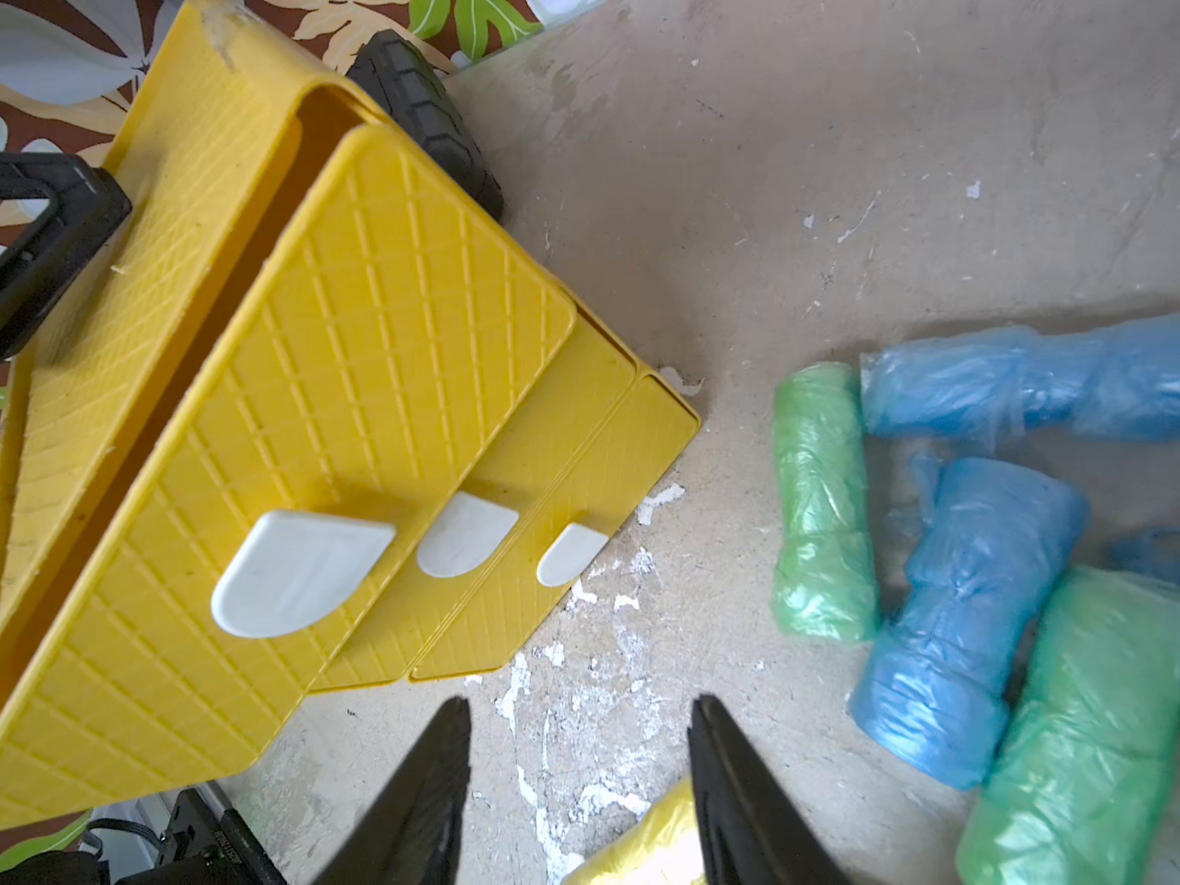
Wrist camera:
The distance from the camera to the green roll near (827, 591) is 19.2 cm.
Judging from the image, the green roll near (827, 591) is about 10.5 cm long.
